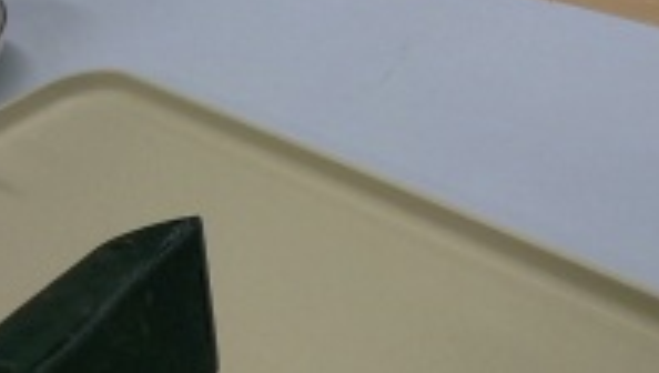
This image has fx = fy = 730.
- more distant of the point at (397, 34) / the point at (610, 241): The point at (397, 34)
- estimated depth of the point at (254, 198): 34 centimetres
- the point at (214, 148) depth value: 37 centimetres
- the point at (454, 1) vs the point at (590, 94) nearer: The point at (590, 94)
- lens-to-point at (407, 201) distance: 31 centimetres
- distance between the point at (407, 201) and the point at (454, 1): 21 centimetres
